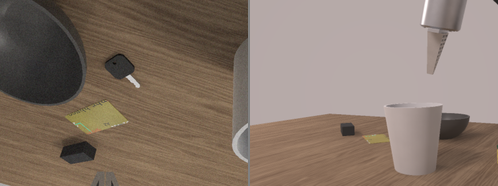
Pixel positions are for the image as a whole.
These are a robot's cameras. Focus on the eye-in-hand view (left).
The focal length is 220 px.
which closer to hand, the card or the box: card
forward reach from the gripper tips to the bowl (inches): 6
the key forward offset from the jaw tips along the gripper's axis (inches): 6
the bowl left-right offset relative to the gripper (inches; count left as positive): 4
